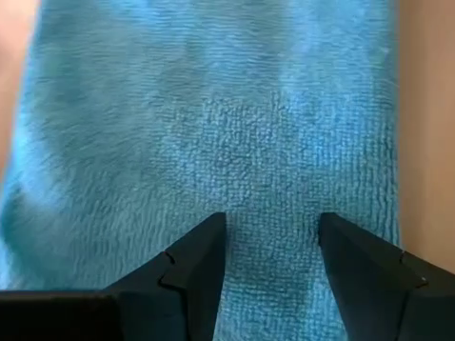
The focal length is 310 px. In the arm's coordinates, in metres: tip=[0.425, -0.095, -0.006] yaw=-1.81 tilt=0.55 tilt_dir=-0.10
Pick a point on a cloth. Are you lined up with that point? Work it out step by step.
Cloth: at (207, 106)
Going straight down, the gripper lands at: (278, 228)
Gap right in the picture: about -0.028 m
Gap up in the picture: about 0.050 m
Picture right, in the arm's axes = (cos(yaw), sin(yaw)) = (cos(-1.81), sin(-1.81)) = (-0.237, -0.972)
Picture up, in the arm's axes = (-sin(yaw), cos(yaw)) = (0.972, -0.237)
Move = gap right * picture right + gap up * picture up = -0.028 * (-0.237, -0.972) + 0.050 * (0.972, -0.237) = (0.055, 0.015) m
New position = tip + move = (0.425, -0.095) + (0.055, 0.015) = (0.480, -0.080) m
Length of the move = sqrt(0.055^2 + 0.015^2) = 0.057 m
Lined up (within 0.02 m)? 0.057 >= 0.02, so no
